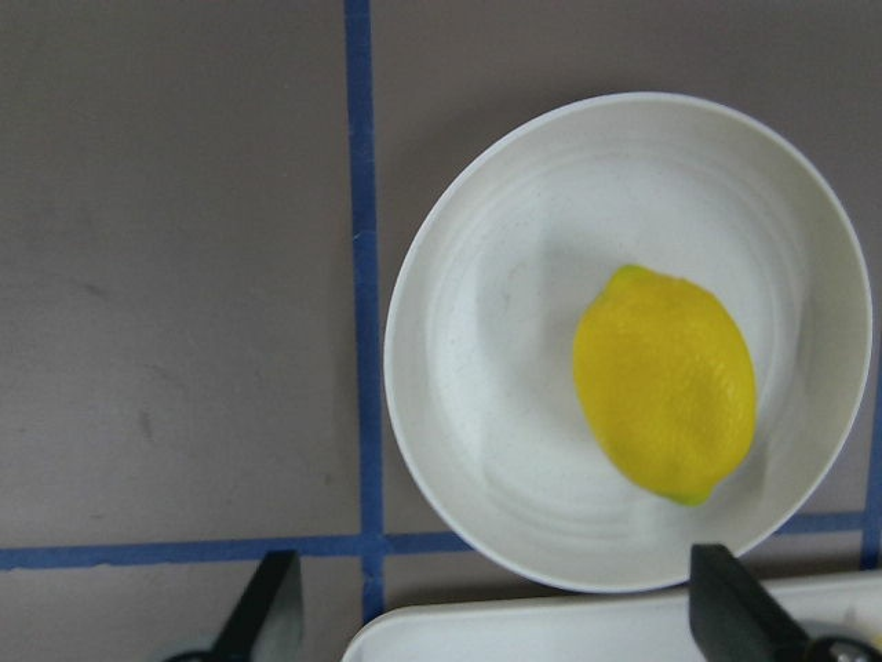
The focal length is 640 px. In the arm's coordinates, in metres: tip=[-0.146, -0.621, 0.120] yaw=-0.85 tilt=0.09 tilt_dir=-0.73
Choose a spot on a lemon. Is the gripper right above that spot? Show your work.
Lemon: pixel (663, 385)
Where the gripper would land: (451, 444)
Offset right in the picture ≈ 0.068 m
Offset up in the picture ≈ 0.032 m
Picture right, in the arm's axes = (cos(yaw), sin(yaw)) = (cos(-0.85), sin(-0.85)) = (0.660, -0.751)
Picture up, in the arm's axes = (-sin(yaw), cos(yaw)) = (0.751, 0.660)
Move = offset right · picture right + offset up · picture up = 0.068 · (0.660, -0.751) + 0.032 · (0.751, 0.660) = (0.069, -0.030) m
New position = tip + move = (-0.146, -0.621) + (0.069, -0.030) = (-0.077, -0.651) m
Distance to move = √(0.069² + (-0.030)²) = 0.075 m
Lined up (within 0.02 m)? 0.075 ≥ 0.02, so no
